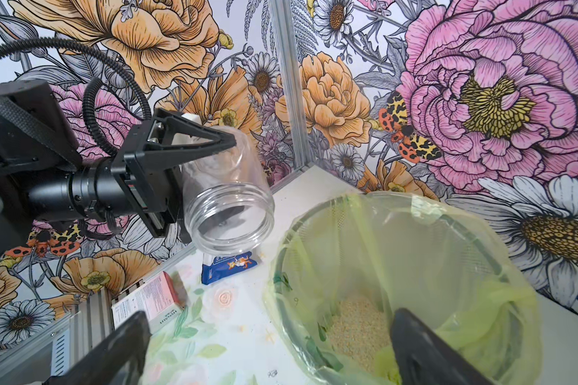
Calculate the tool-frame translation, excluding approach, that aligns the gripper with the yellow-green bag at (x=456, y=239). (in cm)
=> Right by 21.3 centimetres, down by 9.4 centimetres
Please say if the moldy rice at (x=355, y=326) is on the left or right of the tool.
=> Right
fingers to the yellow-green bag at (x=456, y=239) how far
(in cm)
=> 28.3 centimetres
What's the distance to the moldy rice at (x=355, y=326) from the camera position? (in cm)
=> 43.2 centimetres
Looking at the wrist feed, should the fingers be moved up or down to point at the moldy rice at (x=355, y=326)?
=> Down
